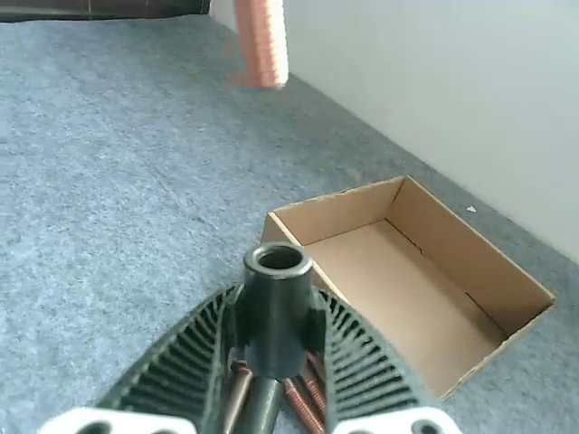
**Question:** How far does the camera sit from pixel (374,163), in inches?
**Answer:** Around 18.6 in

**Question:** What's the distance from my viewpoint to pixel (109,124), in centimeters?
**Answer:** Around 40.7 cm

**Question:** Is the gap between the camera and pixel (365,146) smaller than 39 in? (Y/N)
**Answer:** Y

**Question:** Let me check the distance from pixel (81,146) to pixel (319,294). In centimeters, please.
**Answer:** Around 33.7 cm

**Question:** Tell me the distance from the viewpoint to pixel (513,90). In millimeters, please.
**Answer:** Around 413 mm

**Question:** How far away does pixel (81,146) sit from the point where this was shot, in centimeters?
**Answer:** Around 37.2 cm

